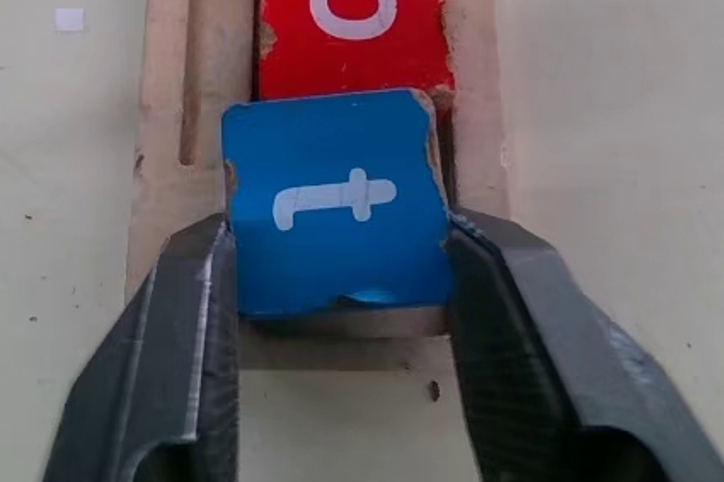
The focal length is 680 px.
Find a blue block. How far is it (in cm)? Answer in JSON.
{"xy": [338, 201], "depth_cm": 9.6}
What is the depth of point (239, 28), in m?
0.120
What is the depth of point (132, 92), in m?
0.121
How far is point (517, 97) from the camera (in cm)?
12.2
